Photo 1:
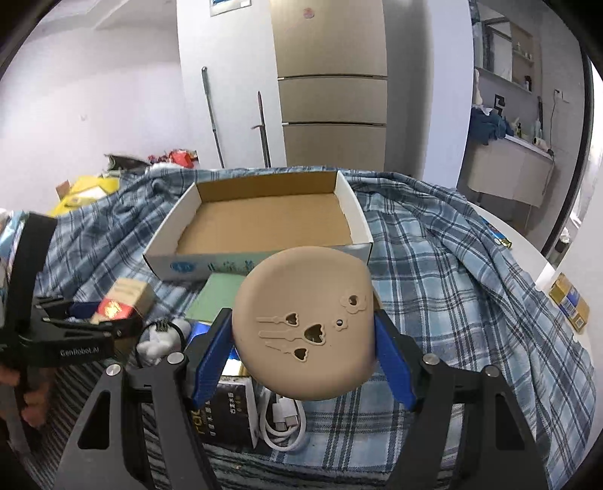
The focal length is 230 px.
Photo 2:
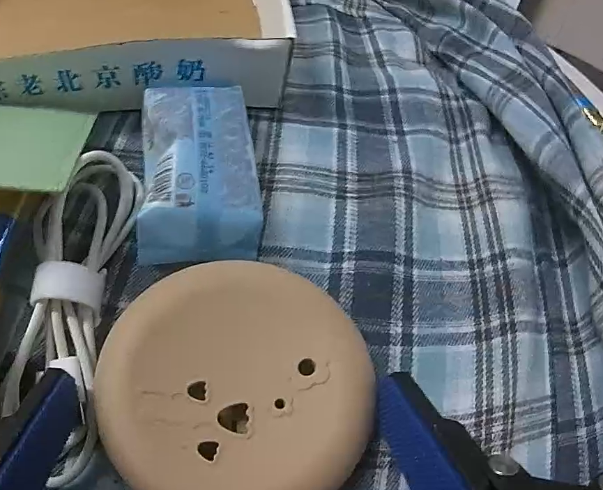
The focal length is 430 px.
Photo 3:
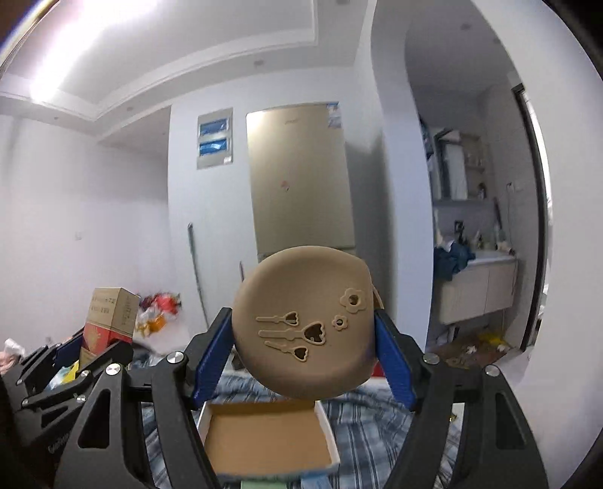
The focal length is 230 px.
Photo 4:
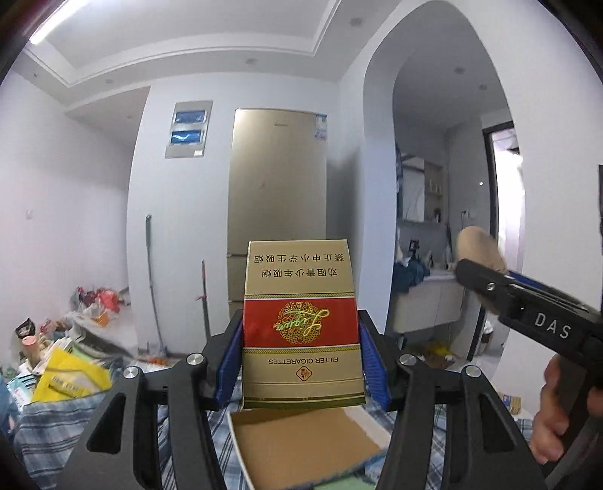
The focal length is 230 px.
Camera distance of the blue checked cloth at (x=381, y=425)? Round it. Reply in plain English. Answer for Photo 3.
Measured from the camera, the blue checked cloth at (x=381, y=425) is 33 cm away.
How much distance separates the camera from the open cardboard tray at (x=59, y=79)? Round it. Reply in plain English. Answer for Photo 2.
The range from the camera to the open cardboard tray at (x=59, y=79) is 16 cm.
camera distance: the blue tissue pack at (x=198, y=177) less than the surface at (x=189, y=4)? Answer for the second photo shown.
yes
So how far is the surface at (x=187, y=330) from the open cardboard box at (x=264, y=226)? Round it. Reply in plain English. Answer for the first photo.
The open cardboard box at (x=264, y=226) lies at a distance from the surface at (x=187, y=330) of about 17 cm.
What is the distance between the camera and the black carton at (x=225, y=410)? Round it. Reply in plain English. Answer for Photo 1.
The black carton at (x=225, y=410) lies at roughly 11 cm from the camera.
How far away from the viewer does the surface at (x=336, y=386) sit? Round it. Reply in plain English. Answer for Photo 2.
The distance from the camera to the surface at (x=336, y=386) is 11 cm.
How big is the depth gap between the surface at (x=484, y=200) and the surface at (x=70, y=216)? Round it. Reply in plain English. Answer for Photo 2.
The offset in depth of the surface at (x=484, y=200) relative to the surface at (x=70, y=216) is 4 cm.
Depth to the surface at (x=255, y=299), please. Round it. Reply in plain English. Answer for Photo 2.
Seen from the camera, the surface at (x=255, y=299) lies at a depth of 12 cm.
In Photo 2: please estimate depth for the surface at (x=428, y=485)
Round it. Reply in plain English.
The camera is separated from the surface at (x=428, y=485) by 8 cm.
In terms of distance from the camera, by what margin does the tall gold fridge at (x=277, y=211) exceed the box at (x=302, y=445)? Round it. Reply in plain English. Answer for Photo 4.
Measured from the camera, the tall gold fridge at (x=277, y=211) sits behind the box at (x=302, y=445) by 87 cm.
